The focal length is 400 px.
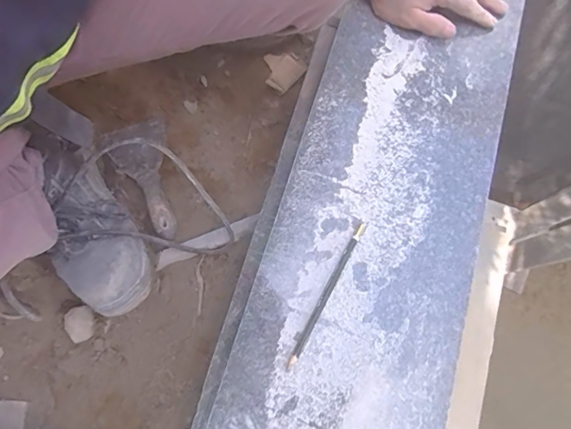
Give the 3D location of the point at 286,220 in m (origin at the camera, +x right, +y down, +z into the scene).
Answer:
(0.001, 0.006, 0.432)

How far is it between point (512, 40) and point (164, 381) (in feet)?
1.975

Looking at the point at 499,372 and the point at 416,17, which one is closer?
the point at 416,17

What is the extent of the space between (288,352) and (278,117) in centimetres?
38.4

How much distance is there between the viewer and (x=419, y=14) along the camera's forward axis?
1.563 feet

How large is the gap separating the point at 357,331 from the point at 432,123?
25.0 cm

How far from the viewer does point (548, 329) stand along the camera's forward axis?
4.769 feet

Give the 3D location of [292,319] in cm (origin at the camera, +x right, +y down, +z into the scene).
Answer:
(0.7, 10.5, 40.4)

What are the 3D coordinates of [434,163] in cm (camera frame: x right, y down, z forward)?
(16.7, -5.7, 45.0)

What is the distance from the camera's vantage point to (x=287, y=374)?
1.277 feet

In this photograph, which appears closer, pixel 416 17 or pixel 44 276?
pixel 416 17

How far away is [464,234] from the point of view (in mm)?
427

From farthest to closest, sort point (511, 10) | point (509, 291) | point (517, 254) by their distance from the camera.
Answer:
1. point (509, 291)
2. point (517, 254)
3. point (511, 10)

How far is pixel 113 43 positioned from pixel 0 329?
16.17 inches

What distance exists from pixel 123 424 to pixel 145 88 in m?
0.493

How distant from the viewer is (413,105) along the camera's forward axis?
0.471 metres

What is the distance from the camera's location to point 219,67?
68.5 cm

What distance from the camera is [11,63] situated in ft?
0.813

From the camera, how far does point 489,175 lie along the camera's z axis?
0.449m

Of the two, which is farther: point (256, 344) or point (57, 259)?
point (57, 259)

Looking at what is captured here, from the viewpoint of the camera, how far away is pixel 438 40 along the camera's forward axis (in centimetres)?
49.3

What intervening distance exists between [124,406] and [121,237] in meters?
0.210

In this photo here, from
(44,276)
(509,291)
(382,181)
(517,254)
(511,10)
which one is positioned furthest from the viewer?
(509,291)
